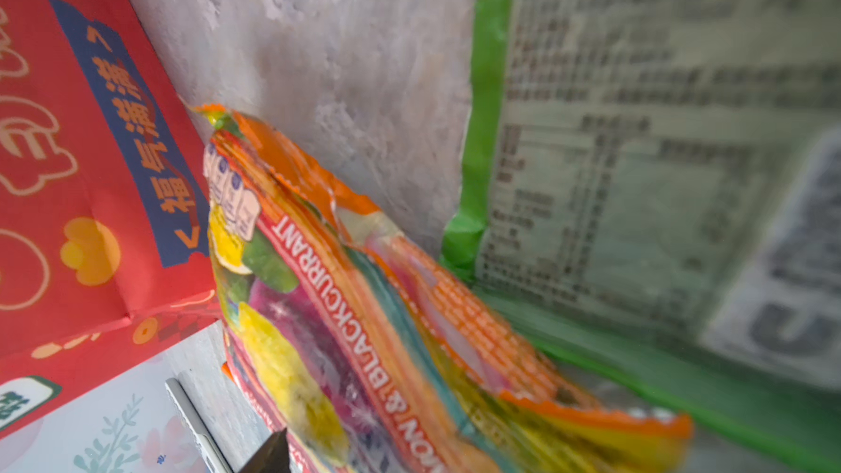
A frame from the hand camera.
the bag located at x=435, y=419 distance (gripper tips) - 1.7 in.
